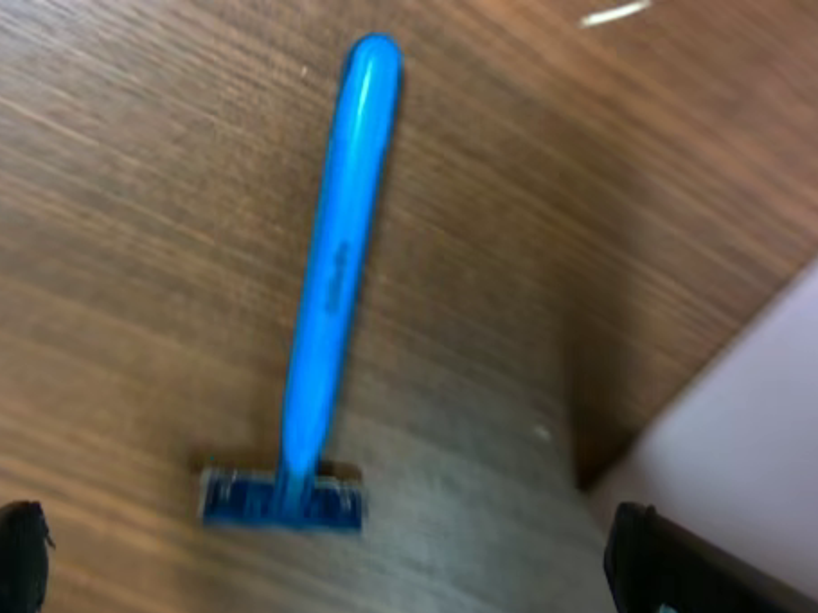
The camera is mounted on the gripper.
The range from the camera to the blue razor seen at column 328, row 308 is 12 cm.
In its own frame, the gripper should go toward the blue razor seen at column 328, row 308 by 0 cm right and 2 cm up.
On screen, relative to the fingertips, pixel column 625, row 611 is lower.
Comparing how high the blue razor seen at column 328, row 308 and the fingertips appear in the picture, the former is higher.
